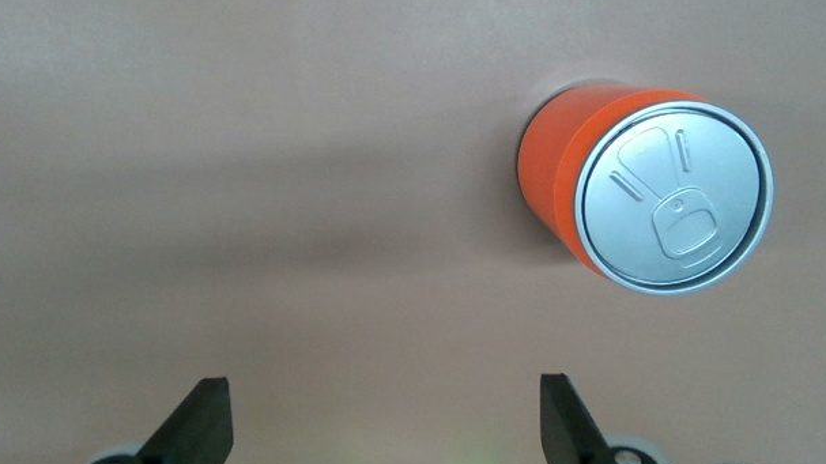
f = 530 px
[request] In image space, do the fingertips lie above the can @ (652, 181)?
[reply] No.
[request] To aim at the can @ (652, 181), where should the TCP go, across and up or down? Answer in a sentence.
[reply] The lateral and vertical move bringing the gripper in line with the can @ (652, 181) is 201mm right and 37mm up.
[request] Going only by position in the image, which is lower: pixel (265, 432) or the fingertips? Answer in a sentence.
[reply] In the image, pixel (265, 432) appears lower than the fingertips.
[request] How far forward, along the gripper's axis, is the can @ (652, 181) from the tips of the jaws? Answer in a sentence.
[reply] Depth-wise, along the approach, the can @ (652, 181) lies in front of the fingers by 265mm.
